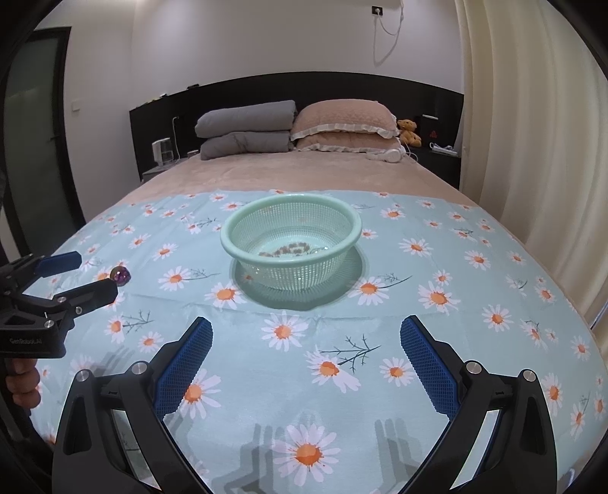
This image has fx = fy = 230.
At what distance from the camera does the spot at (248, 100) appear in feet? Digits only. 4.9
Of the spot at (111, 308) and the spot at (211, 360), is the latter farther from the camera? no
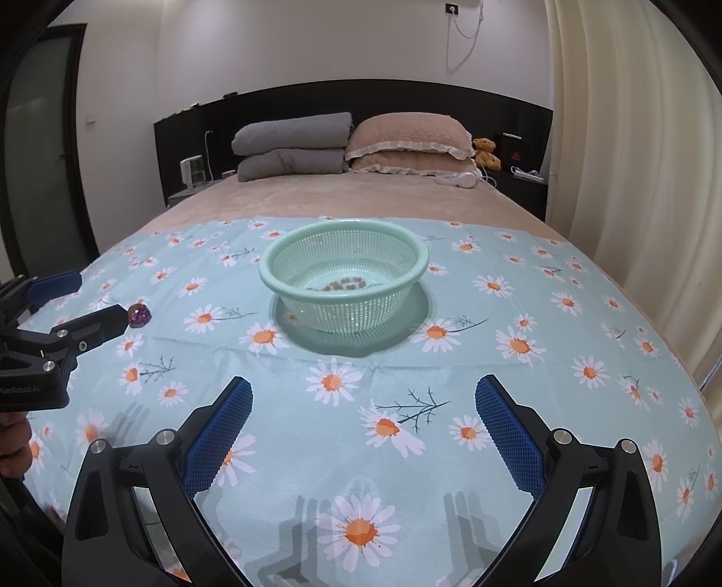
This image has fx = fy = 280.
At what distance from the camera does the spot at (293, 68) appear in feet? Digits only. 4.3
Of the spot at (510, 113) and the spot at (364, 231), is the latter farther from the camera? no
